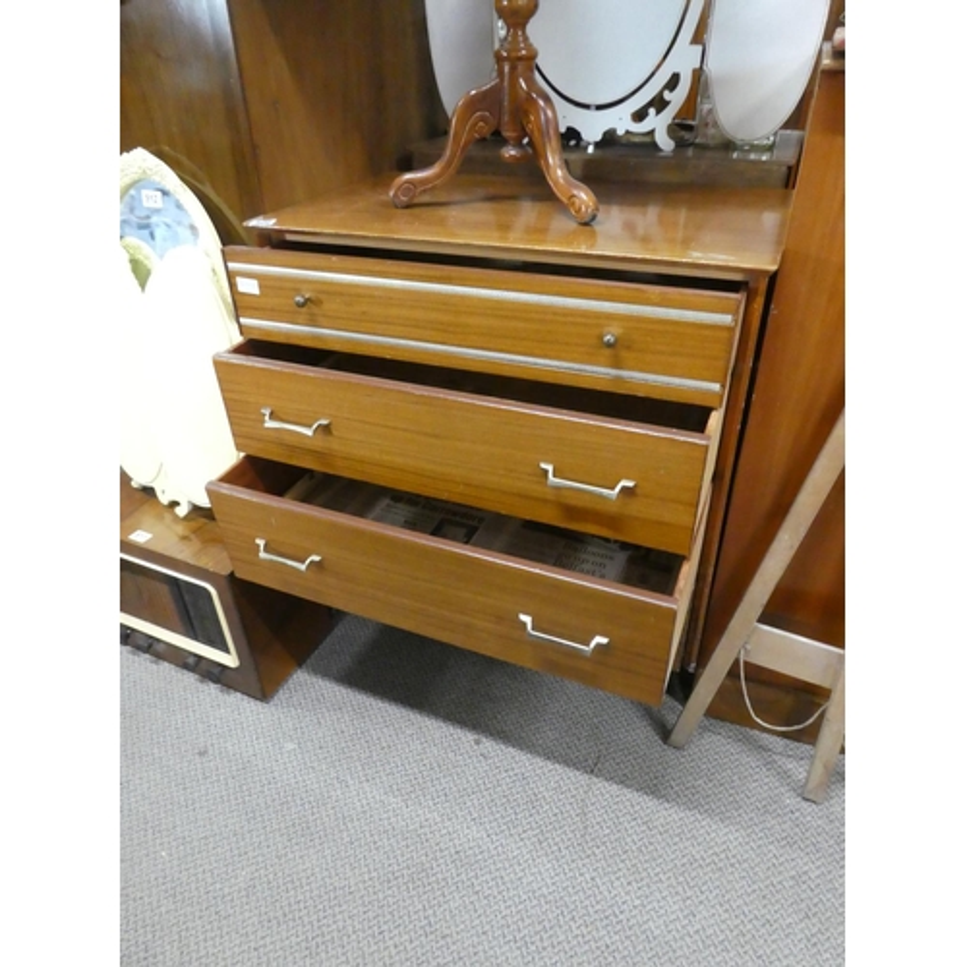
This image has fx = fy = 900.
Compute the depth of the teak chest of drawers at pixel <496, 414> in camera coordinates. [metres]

Around 1.21m

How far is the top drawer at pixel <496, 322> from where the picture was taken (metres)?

Around 1.21m

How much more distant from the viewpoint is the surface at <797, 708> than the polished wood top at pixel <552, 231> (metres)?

Around 0.35m

